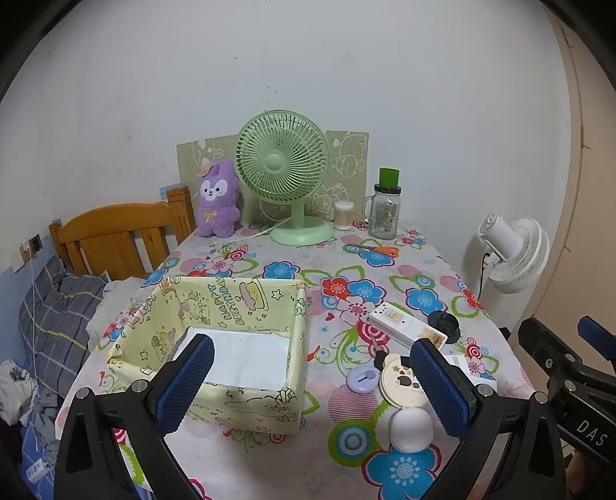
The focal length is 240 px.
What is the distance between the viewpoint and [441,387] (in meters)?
0.074

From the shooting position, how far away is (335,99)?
0.555 m

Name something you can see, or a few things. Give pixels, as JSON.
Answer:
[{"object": "yellow box", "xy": [215, 346]}]

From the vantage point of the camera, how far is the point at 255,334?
326 millimetres

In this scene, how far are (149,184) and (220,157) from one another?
292 millimetres

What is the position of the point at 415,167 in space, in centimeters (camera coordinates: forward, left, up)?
(65.5, -33.5, 32.4)

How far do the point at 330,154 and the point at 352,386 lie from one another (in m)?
0.618

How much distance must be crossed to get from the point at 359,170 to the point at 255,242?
0.376m

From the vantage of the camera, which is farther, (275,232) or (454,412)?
(275,232)

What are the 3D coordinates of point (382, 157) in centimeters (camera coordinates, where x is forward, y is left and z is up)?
(64.6, -22.0, 34.0)

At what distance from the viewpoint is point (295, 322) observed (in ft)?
0.742

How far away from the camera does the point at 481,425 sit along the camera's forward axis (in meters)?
0.045

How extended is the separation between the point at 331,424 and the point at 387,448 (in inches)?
2.72

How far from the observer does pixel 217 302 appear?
1.007ft

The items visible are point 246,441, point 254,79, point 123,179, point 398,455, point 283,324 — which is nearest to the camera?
point 398,455

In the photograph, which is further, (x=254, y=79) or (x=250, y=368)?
(x=254, y=79)

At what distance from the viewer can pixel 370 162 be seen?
655mm

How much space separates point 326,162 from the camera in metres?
0.462
